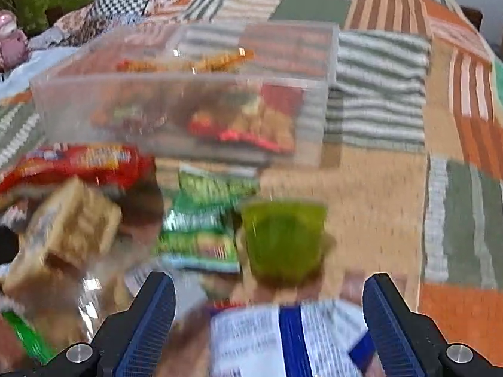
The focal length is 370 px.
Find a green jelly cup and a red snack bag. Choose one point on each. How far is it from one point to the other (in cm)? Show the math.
Green jelly cup: pixel (282, 229), depth: about 20.0 cm
Red snack bag: pixel (112, 168), depth: about 22.1 cm
Gap across the image: about 11.2 cm
Depth gap = 22.1 - 20.0 = 2.1 cm
Distance = sqrt(gap across the image^2 + depth gap^2) = sqrt(11.2^2 + 2.1^2) = 11.4 cm
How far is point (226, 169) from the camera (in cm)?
28.0
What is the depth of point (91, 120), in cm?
28.7
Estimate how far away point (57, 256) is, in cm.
16.7
